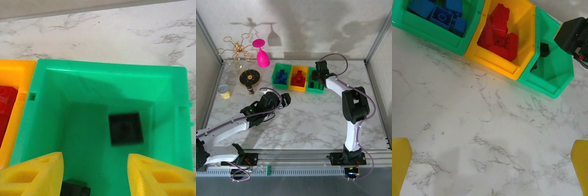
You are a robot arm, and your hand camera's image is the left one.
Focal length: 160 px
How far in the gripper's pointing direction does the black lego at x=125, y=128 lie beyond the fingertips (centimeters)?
7.2cm
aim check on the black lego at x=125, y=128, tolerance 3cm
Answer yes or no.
no
